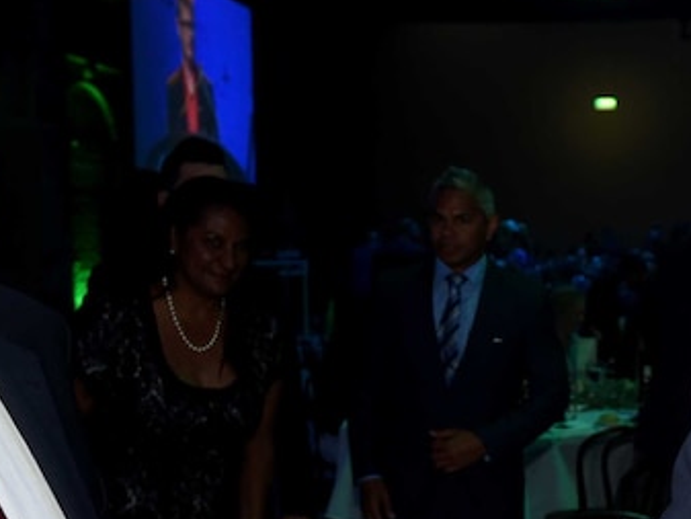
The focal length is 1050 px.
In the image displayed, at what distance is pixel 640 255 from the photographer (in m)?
8.77

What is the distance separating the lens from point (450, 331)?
382cm

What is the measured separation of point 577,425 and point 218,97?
227 inches

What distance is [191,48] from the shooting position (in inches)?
363

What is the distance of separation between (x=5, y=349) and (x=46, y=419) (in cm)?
13

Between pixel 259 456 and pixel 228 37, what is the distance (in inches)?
304

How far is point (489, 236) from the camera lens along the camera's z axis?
12.7ft

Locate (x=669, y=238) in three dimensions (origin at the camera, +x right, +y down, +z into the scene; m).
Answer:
(3.78, -0.24, 12.03)

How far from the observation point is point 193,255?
3067mm

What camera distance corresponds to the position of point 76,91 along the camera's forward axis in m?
7.52

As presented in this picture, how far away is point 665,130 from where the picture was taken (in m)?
16.0

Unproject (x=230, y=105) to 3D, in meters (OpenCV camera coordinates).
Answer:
(-1.07, -1.45, 10.17)

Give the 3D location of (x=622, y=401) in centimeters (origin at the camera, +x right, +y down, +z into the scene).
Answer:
(153, 78, 568)

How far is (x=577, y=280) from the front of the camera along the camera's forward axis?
899 cm

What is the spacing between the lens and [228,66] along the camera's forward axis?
10260 mm
